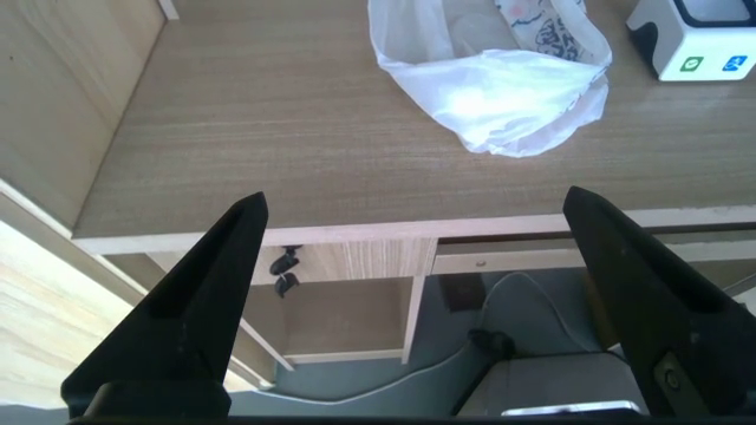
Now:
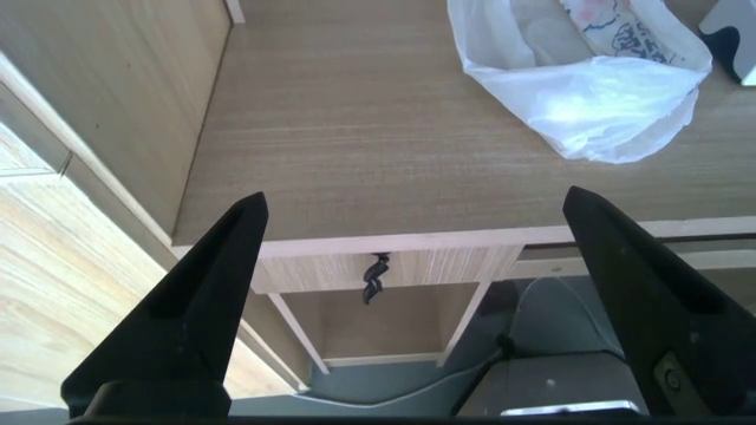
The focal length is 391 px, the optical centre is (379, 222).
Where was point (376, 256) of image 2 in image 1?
[284, 249]
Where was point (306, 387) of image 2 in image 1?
[270, 384]
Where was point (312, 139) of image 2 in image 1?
[226, 134]
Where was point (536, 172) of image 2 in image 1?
[443, 166]
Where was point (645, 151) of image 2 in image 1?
[546, 144]
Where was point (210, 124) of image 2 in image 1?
[129, 120]
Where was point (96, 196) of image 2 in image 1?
out of view
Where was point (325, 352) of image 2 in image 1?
[287, 349]
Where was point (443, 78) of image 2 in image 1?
[366, 73]
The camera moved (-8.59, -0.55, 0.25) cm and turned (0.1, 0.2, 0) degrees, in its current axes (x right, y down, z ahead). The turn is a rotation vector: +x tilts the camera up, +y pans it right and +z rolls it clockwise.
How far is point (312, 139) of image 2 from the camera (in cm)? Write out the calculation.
In image 1: (226, 134)
Lens distortion: small
Without the rotation = (226, 134) rotated by (-0.1, -0.2, 0) degrees = (224, 135)
Disparity in x = 224 - 312 = -88 px
Pixels from centre = 224 - 379 = -155 px
Depth = (focal length * move right - pixels from centre * move ahead) / disparity = (391 * (-8.59) - (-155) * 0.25) / (-88) = (-3358.69 - (-38.75)) / (-88) = -3319.94 / (-88) = 37.7 cm
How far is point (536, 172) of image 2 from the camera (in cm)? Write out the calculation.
In image 1: (443, 166)
Lens distortion: small
Without the rotation = (443, 166) rotated by (-0.1, -0.2, 0) degrees = (442, 167)
Disparity in x = 442 - 536 = -94 px
Pixels from centre = 442 - 379 = 63 px
Depth = (focal length * move right - pixels from centre * move ahead) / disparity = (391 * (-8.59) - 63 * 0.25) / (-94) = (-3358.69 - 15.75) / (-94) = -3374.44 / (-94) = 35.9 cm
